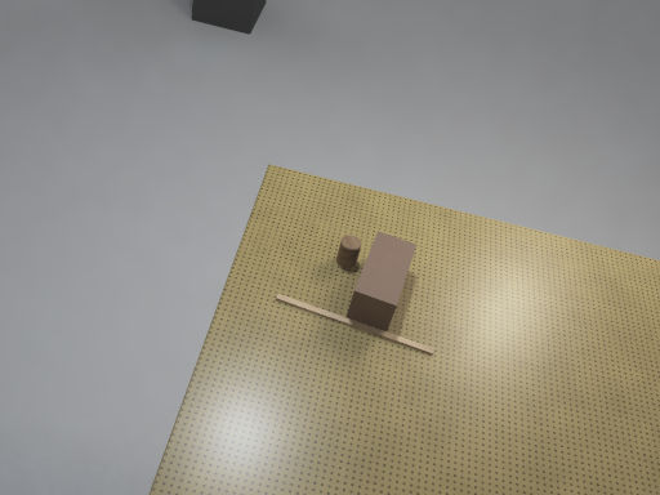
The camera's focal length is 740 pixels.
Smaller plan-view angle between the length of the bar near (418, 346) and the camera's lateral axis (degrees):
17
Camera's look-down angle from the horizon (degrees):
44
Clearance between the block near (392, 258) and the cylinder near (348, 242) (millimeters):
15
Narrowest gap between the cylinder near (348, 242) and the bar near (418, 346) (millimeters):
94
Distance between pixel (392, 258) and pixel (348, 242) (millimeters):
72
